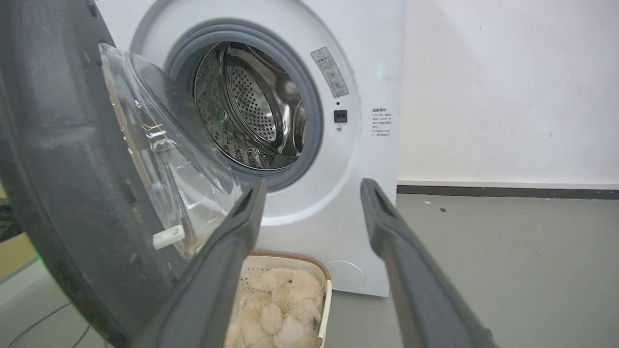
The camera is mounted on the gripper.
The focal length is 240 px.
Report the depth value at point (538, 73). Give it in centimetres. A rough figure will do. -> 69 cm
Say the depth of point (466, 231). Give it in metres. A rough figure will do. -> 0.79 m
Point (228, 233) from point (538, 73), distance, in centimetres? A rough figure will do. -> 102 cm
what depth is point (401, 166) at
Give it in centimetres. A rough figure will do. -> 94 cm
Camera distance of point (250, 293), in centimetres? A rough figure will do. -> 55 cm
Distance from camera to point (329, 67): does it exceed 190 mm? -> Yep
